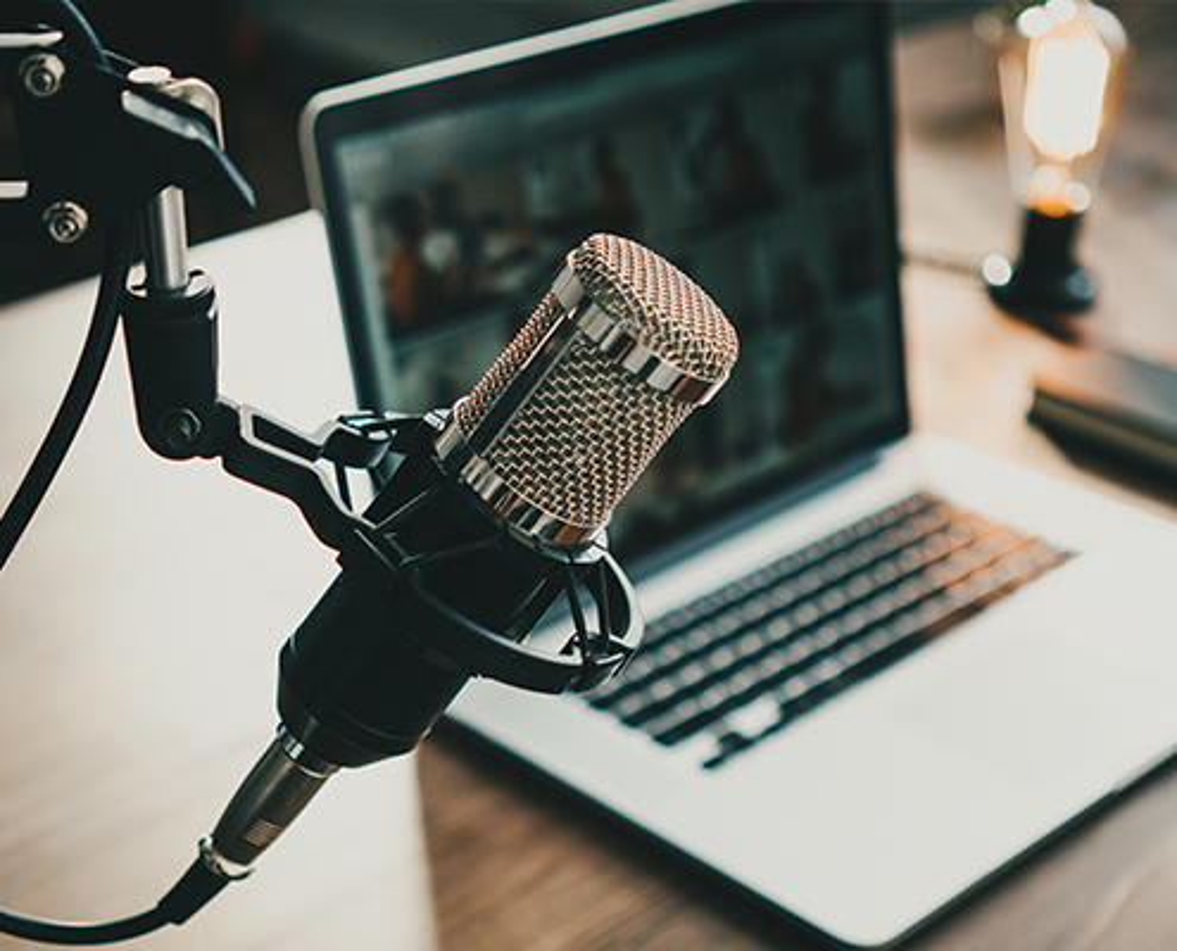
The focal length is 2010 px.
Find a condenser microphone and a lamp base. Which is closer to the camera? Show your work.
Condenser microphone: pixel (493, 531), depth ≈ 55.8 cm
Lamp base: pixel (1042, 269), depth ≈ 116.4 cm
Compare the depths: 55.8 < 116.4
Closer: condenser microphone
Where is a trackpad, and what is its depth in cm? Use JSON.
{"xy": [1037, 714], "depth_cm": 79.4}
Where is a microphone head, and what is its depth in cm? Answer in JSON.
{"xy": [588, 391], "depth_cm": 53.9}
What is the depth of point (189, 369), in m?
0.545
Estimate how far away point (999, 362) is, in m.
1.096
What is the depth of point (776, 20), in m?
0.932
